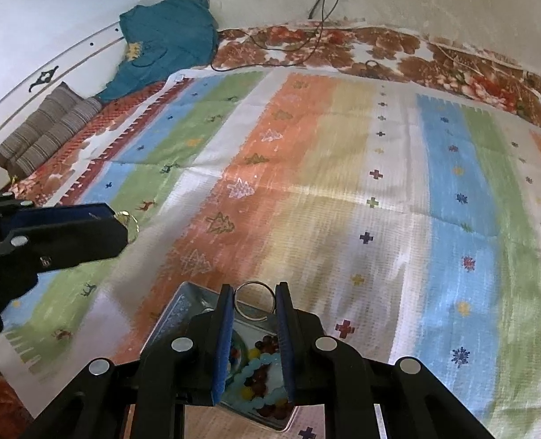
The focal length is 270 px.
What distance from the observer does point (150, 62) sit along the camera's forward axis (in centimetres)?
74.7

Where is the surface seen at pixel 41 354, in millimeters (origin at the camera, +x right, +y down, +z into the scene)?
(-316, 185, 242)

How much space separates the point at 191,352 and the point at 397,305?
254 mm

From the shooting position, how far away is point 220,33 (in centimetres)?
88.2

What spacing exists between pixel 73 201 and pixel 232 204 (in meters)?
0.348

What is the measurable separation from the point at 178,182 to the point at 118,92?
23.84 inches

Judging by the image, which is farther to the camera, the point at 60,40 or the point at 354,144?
the point at 60,40

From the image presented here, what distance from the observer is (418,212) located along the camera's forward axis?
32.9 cm

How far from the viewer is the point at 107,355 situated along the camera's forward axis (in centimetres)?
25.0

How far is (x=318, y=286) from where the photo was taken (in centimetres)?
29.2

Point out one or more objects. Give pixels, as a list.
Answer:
- plain silver ring [254,301]
- gold ornament [131,222]

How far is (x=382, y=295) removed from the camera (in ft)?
0.887

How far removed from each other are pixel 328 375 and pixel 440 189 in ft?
1.242

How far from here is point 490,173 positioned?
1.181ft

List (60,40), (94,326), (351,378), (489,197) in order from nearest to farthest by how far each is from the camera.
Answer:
(351,378) < (94,326) < (489,197) < (60,40)

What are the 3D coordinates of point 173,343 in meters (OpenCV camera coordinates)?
(-0.029, 0.038, 0.073)

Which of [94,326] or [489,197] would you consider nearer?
[94,326]

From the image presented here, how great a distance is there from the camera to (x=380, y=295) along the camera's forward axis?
10.66 inches
